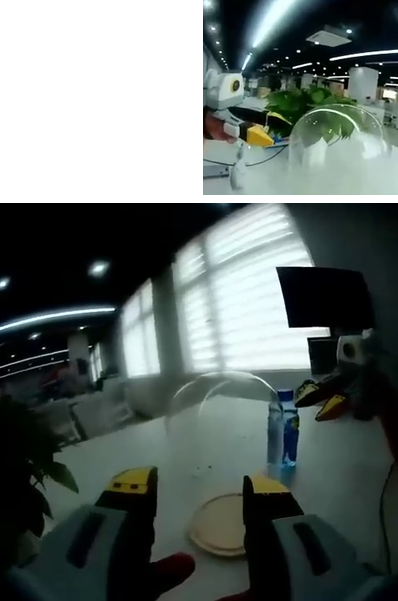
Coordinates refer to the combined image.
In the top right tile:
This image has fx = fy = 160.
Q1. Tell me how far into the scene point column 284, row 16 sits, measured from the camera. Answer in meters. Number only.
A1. 3.41

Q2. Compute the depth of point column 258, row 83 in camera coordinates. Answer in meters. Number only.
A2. 5.49

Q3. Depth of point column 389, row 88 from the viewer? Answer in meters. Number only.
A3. 4.63

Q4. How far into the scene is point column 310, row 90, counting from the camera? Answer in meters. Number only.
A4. 0.55

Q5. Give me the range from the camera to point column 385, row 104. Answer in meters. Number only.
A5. 4.59

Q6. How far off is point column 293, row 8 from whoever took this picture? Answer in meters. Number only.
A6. 3.09

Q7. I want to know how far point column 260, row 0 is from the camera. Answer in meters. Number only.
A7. 2.75

